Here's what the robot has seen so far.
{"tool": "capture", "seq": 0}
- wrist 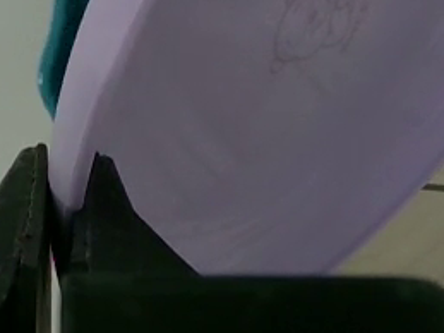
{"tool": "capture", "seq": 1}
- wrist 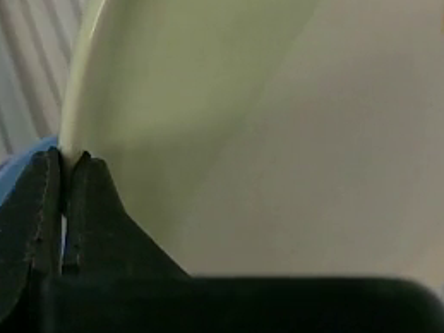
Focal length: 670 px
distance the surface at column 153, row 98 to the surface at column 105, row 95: 1.2 cm
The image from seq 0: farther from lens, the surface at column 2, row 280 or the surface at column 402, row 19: the surface at column 402, row 19
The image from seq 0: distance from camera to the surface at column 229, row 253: 20.9 cm
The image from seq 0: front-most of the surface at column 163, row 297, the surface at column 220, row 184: the surface at column 163, row 297
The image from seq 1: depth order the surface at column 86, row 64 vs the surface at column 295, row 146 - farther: the surface at column 295, row 146
